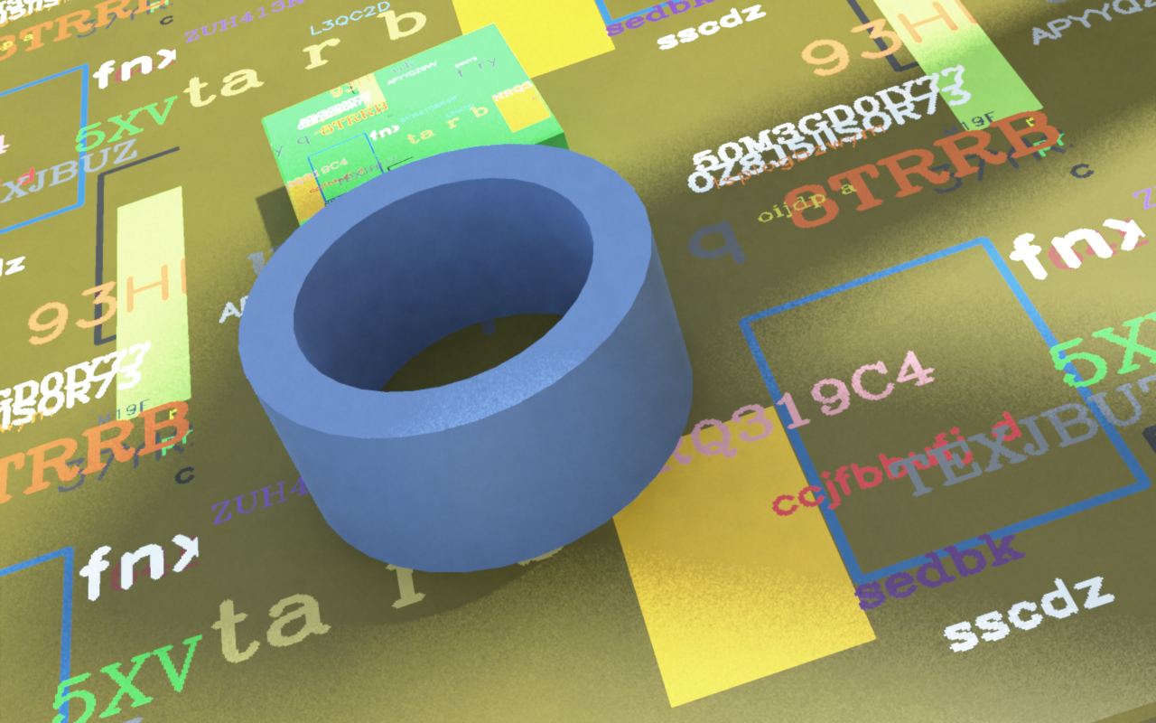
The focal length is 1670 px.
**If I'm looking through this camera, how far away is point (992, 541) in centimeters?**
Around 36.6 centimeters.

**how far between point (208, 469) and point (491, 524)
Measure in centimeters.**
Around 10.1 centimeters.

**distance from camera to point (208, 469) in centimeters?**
Around 44.8 centimeters.

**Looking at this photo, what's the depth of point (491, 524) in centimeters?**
Around 38.7 centimeters.

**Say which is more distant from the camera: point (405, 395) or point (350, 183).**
Point (350, 183).

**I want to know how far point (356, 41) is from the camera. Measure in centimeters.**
Around 59.1 centimeters.

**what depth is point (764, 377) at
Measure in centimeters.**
Around 42.0 centimeters.

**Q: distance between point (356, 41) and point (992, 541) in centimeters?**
Around 32.1 centimeters.

